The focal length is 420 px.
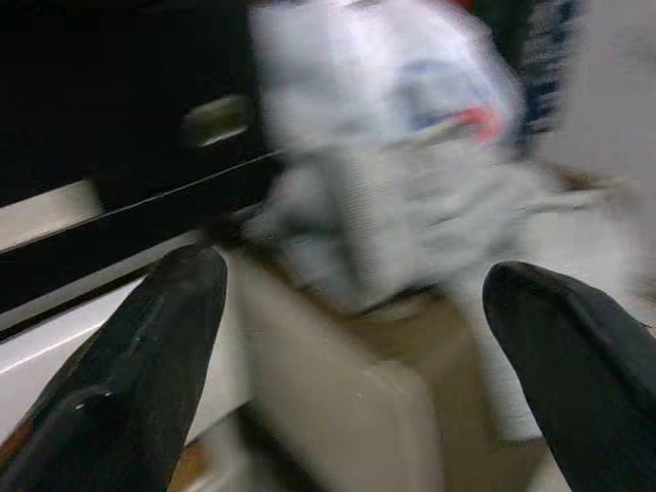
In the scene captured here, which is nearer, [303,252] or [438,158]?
[438,158]

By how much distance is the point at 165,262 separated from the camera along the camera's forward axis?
8.6 cm

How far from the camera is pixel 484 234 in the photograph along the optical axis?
0.23 m

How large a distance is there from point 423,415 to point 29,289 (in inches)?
7.73

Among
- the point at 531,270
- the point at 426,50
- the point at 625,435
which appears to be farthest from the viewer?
the point at 426,50

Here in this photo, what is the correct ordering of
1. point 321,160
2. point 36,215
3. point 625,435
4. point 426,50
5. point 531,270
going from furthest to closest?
point 426,50, point 321,160, point 36,215, point 531,270, point 625,435

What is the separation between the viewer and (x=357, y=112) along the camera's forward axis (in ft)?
1.01

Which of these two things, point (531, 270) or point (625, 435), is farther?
point (531, 270)

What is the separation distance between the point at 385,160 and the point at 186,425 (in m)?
0.16

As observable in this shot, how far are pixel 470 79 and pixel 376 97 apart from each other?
0.09m

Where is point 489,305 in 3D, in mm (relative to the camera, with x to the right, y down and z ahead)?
(40, 15, 103)

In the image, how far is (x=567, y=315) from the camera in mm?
71

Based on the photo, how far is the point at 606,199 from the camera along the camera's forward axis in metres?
0.33

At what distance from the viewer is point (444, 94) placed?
1.072 feet

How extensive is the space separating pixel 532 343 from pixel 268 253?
0.21 m

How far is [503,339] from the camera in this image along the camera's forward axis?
0.10m

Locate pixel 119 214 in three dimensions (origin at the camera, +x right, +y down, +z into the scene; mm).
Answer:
(-104, -15, 206)

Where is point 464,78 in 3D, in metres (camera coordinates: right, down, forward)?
(0.109, -0.135, 0.335)

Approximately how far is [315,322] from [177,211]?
0.10 m

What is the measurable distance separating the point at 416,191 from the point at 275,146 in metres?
0.09

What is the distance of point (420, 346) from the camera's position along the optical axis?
218 millimetres

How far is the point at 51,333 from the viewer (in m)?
0.21

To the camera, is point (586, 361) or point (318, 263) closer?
point (586, 361)
